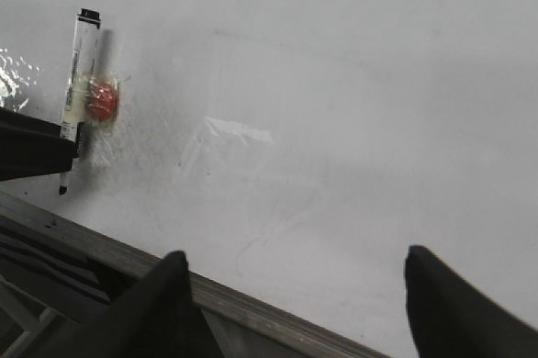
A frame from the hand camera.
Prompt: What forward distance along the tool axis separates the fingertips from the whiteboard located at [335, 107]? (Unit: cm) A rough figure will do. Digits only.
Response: 16

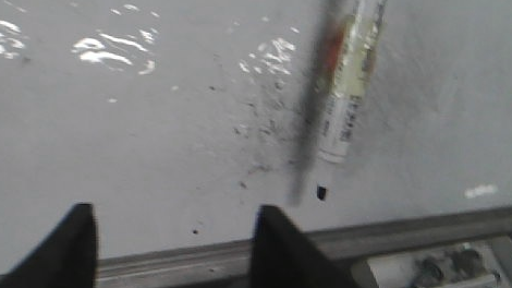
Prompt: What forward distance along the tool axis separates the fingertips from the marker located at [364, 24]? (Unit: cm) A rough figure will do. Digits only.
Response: 16

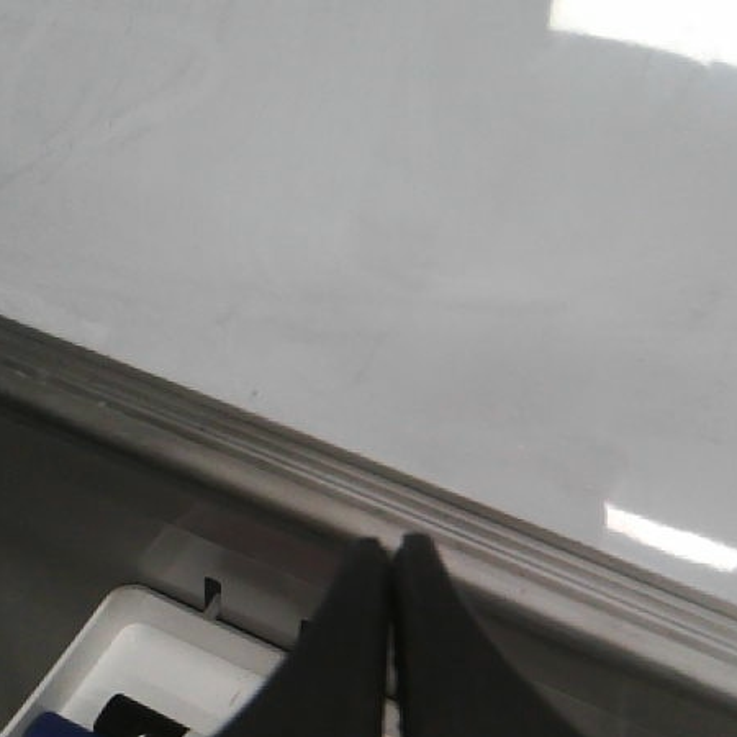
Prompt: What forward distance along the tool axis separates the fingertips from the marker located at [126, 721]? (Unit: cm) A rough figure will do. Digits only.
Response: 13

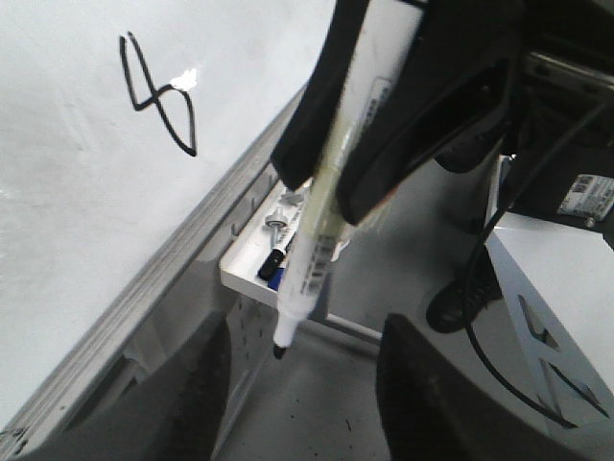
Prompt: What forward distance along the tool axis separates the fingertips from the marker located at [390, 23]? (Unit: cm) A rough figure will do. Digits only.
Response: 5

